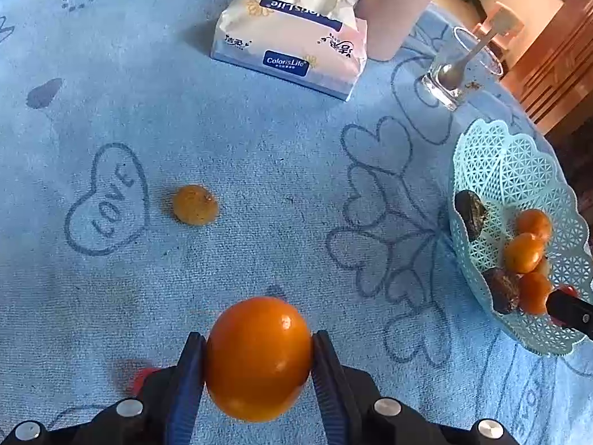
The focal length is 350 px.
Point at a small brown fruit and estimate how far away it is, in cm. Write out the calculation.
Position in the image: (195, 205)
Opposite edges: (171, 205), (219, 205)
Size in pixels = 219 - 171 = 48 px
Real size: about 2.9 cm
Distance = focal length * real size / size in pixels = 350 * 2.9 / 48 = 21.1 cm
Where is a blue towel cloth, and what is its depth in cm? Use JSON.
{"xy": [5, 275], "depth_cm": 18.2}
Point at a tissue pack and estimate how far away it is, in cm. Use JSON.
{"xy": [290, 41], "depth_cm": 24.4}
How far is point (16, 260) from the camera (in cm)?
18.7
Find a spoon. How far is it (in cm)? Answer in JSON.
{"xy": [456, 72], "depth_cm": 28.8}
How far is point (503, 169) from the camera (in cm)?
28.3
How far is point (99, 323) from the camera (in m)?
0.19
